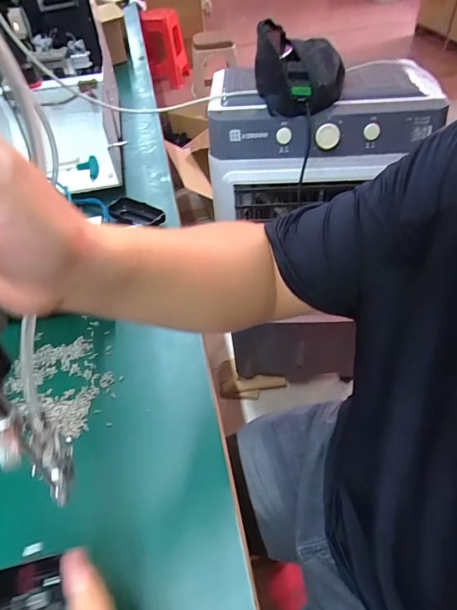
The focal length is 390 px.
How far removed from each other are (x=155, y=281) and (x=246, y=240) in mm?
134

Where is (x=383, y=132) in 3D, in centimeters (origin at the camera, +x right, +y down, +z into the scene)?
(25.8, -28.7, 64.6)

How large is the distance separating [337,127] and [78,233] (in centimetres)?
58.1

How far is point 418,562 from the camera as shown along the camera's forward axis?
0.34 meters

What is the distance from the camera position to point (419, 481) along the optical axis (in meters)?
0.33

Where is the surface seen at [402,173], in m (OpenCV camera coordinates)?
(0.135, -0.102, 0.300)

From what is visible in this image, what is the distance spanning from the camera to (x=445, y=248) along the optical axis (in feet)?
0.89

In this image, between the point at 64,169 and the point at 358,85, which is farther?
the point at 64,169

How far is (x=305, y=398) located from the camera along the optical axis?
1.24m

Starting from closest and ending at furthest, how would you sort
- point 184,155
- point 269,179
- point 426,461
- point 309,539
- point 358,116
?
point 426,461 < point 309,539 < point 358,116 < point 269,179 < point 184,155

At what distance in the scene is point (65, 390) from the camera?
19.19 inches

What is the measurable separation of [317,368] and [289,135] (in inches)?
28.46

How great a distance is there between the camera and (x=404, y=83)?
2.247 feet

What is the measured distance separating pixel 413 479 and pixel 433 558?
6.3cm

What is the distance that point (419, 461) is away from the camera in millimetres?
325

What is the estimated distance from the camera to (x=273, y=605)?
2.915 feet

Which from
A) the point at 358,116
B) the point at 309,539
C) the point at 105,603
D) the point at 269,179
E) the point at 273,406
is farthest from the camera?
the point at 273,406

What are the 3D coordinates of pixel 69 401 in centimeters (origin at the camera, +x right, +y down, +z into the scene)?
(-19.5, 11.8, 47.5)

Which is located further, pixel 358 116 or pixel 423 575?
pixel 358 116

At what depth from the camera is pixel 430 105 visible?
63.2 cm

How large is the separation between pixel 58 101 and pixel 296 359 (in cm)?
86.9

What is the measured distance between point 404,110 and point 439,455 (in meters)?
0.56

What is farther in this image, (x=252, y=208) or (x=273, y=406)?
(x=273, y=406)
